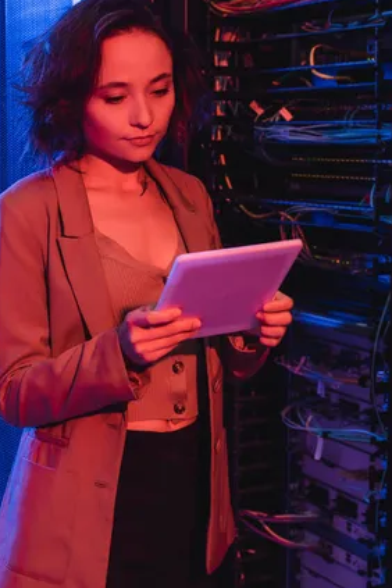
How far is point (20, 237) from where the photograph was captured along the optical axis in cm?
149

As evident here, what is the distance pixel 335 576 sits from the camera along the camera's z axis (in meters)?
1.89

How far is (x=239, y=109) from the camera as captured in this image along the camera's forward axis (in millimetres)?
1982

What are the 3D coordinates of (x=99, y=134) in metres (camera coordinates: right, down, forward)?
(-0.15, -0.25, 1.57)

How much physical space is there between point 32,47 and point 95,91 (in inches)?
7.3

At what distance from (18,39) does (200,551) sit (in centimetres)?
117

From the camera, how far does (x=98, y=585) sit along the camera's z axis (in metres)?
1.49

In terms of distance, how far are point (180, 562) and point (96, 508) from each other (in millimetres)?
195

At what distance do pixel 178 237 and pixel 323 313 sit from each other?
0.33 m

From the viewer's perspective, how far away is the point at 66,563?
4.93ft

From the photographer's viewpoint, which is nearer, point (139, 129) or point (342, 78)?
point (139, 129)

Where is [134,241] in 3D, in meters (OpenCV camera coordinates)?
(-0.10, -0.08, 1.61)

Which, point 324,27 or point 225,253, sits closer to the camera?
point 225,253

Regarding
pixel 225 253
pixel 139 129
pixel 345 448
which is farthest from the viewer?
pixel 345 448

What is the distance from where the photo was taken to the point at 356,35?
5.99 ft

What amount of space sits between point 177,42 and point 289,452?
2.65 ft

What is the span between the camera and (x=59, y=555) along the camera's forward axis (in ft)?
4.95

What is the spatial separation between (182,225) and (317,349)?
1.29 ft

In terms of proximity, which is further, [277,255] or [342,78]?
[342,78]

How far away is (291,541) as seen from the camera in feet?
6.38

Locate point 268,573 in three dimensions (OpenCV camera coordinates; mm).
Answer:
(147, 562, 2052)

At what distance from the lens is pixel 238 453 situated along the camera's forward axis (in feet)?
6.47

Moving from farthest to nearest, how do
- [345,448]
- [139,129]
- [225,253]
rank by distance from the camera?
[345,448]
[139,129]
[225,253]
